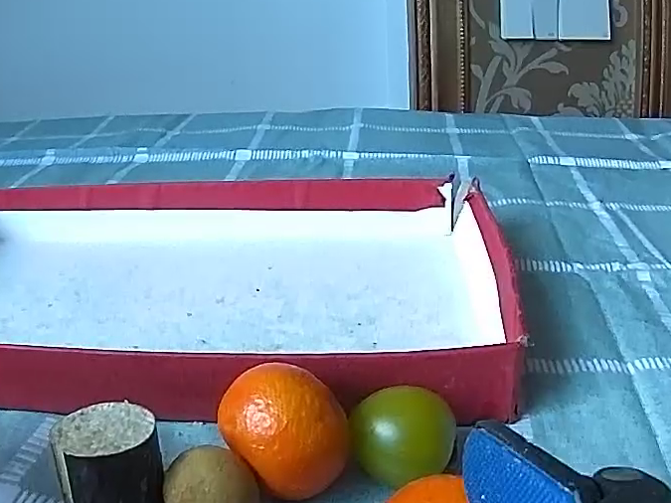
To line the green tomato at (402, 429) up horizontally with the small brown fruit at (209, 492) in the image, which way should it not slide, left or right? Right.
Suppose the small brown fruit at (209, 492) is rotated so it points at the green tomato at (402, 429). Does it then point right or left in the camera's view? Right.
